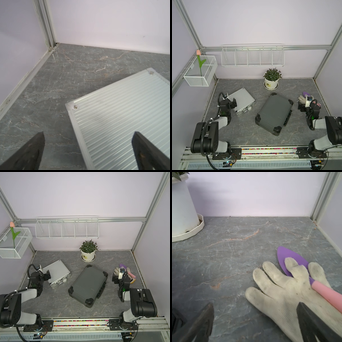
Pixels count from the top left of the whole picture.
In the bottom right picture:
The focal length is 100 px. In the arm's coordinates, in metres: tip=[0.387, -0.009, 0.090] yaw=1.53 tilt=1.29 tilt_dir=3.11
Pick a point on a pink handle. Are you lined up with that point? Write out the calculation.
Pink handle: pixel (339, 297)
Where the gripper would land if lowered straight down: (256, 328)
Offset right in the image ≈ 0.134 m
Offset up in the image ≈ 0.036 m
Image right, in the arm's axes = (cos(yaw), sin(yaw)) = (cos(1.53), sin(1.53)) = (0.041, 0.999)
Image up, in the arm's axes = (-sin(yaw), cos(yaw)) = (-0.999, 0.041)
Move = offset right × image right + offset up × image up = 0.134 × (0.041, 0.999) + 0.036 × (-0.999, 0.041) = (-0.030, 0.135) m
Target = tip + move = (0.387, -0.009) + (-0.030, 0.135) = (0.357, 0.126) m
Distance to move = √((-0.030)² + 0.135²) = 0.138 m
Lined up (within 0.02 m)? 0.138 ≥ 0.02, so no
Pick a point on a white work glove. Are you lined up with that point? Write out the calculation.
White work glove: pixel (287, 292)
Where the gripper would land if lowered straight down: (256, 328)
Offset right in the image ≈ 0.054 m
Offset up in the image ≈ 0.046 m
Image right, in the arm's axes = (cos(yaw), sin(yaw)) = (cos(1.53), sin(1.53)) = (0.041, 0.999)
Image up, in the arm's axes = (-sin(yaw), cos(yaw)) = (-0.999, 0.041)
Move = offset right × image right + offset up × image up = 0.054 × (0.041, 0.999) + 0.046 × (-0.999, 0.041) = (-0.044, 0.056) m
Target = tip + move = (0.387, -0.009) + (-0.044, 0.056) = (0.343, 0.047) m
Distance to move = √((-0.044)² + 0.056²) = 0.071 m
Lined up (within 0.02 m)? 0.071 ≥ 0.02, so no
